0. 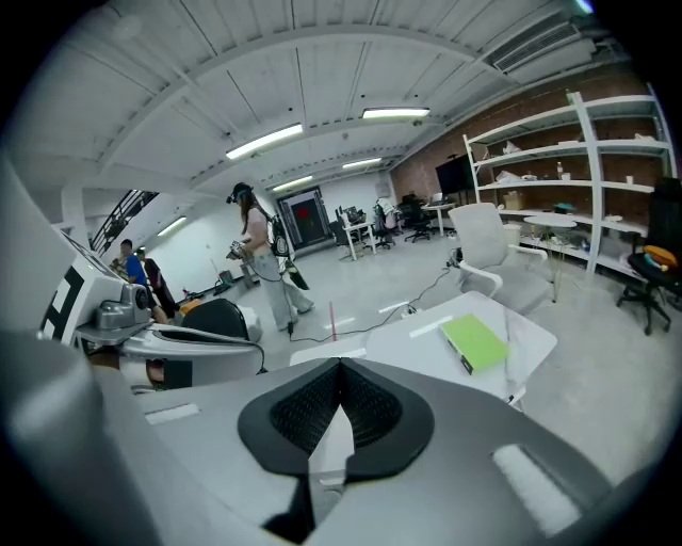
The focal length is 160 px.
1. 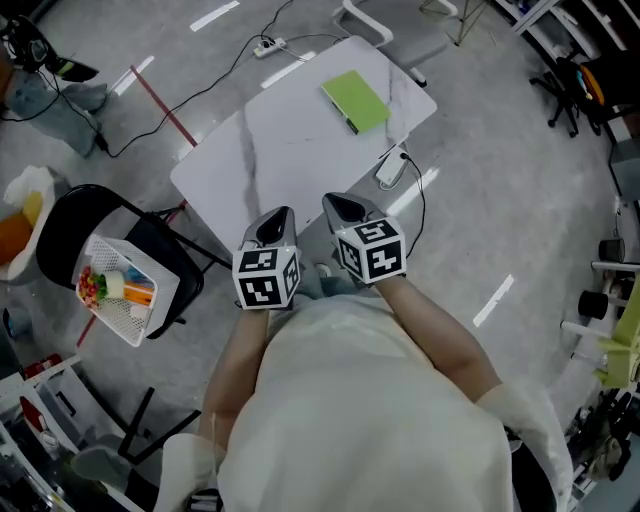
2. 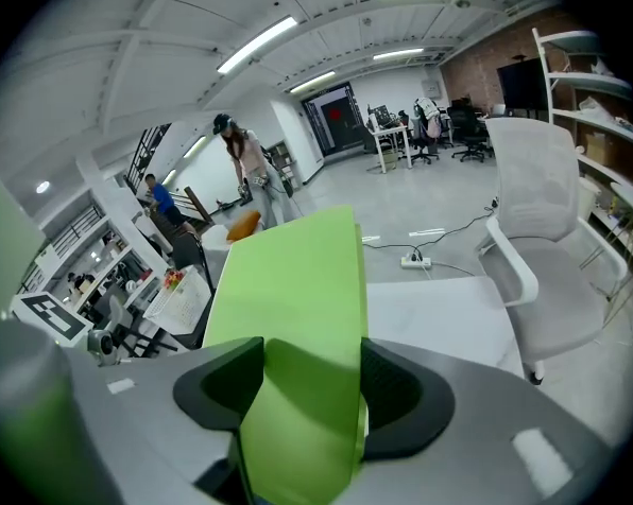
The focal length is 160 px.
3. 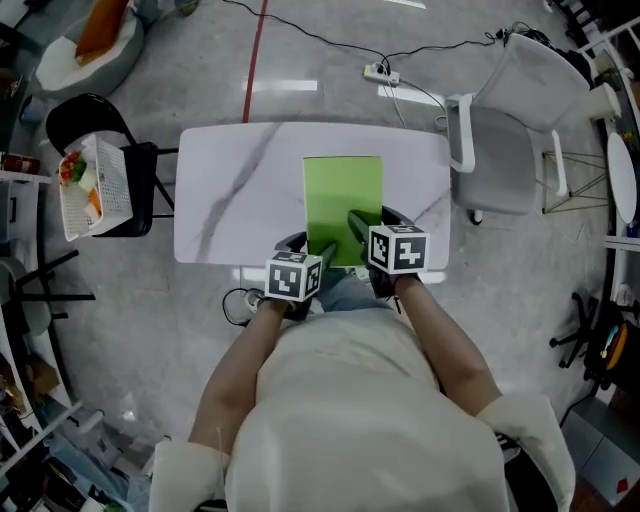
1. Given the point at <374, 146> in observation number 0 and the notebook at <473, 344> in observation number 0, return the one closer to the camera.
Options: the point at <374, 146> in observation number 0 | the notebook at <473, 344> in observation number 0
the notebook at <473, 344> in observation number 0
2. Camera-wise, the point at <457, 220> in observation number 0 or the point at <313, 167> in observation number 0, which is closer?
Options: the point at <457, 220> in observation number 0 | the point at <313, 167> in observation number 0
the point at <457, 220> in observation number 0
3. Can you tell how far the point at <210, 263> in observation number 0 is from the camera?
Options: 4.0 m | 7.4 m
4.0 m
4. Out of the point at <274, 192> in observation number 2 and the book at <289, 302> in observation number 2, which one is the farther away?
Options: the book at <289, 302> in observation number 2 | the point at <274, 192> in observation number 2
the point at <274, 192> in observation number 2
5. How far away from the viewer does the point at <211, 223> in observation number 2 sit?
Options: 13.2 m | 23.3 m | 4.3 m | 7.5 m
4.3 m
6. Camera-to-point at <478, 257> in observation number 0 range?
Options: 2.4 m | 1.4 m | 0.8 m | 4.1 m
0.8 m
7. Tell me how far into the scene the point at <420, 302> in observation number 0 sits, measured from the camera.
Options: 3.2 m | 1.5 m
1.5 m
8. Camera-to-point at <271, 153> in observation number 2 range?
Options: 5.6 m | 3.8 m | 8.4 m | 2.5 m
3.8 m
